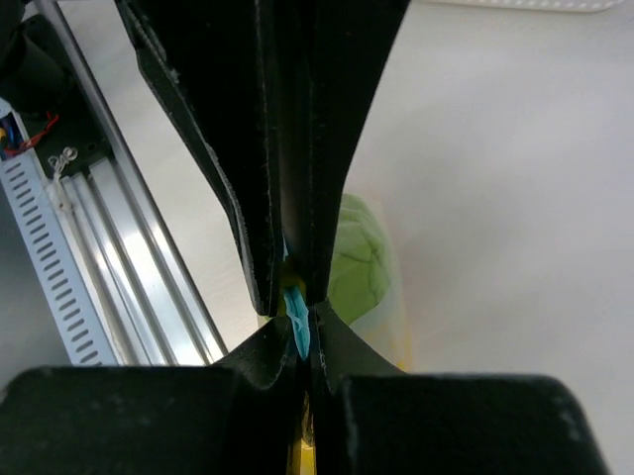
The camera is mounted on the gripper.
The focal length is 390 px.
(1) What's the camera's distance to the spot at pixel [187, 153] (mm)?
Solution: About 386 millimetres from the camera.
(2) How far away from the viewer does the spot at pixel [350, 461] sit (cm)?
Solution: It's 3.0 centimetres away.
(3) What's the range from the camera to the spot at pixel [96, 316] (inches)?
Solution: It's 14.2 inches away.
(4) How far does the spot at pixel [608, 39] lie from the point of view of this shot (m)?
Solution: Approximately 0.358 metres.
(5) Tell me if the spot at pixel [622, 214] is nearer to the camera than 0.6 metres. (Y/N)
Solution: Y
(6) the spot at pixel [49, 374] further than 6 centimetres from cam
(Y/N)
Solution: N
